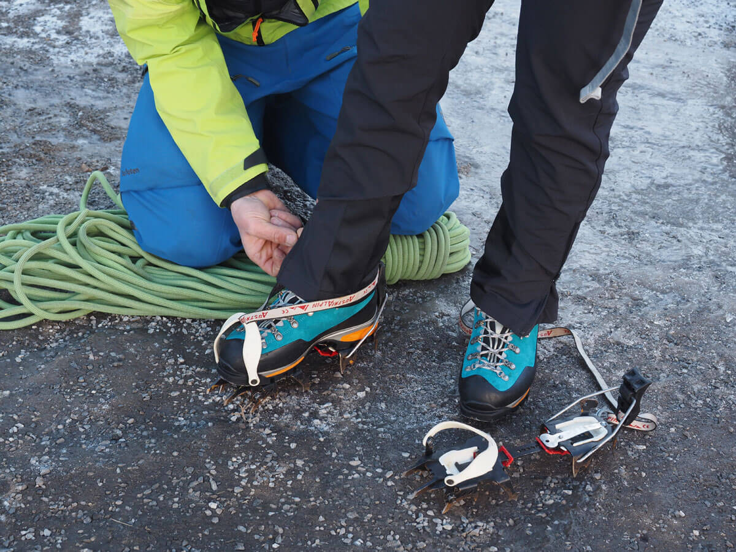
Q1. I'd like the distance from the camera to the mountaineering boot near (x=295, y=332).
A1. 1.50 m

Q2. Between the spot at pixel (x=109, y=257) and the spot at pixel (x=183, y=449), which is further from where the shot was taken?
A2. The spot at pixel (x=109, y=257)

Q3. need distance the spot at pixel (x=659, y=151) to the mountaineering boot near (x=295, y=332)
A3. 1.11 m

Q4. What's the camera's distance to the spot at pixel (x=659, y=151)?
A4. 2.24 m

Q5. Estimate how far from the lens the spot at pixel (x=91, y=343) is.
A5. 1.59 m

Q6. How much distance lies between the spot at pixel (x=109, y=257) and the spot at pixel (x=91, y=343), point to point?
A6. 0.17 m

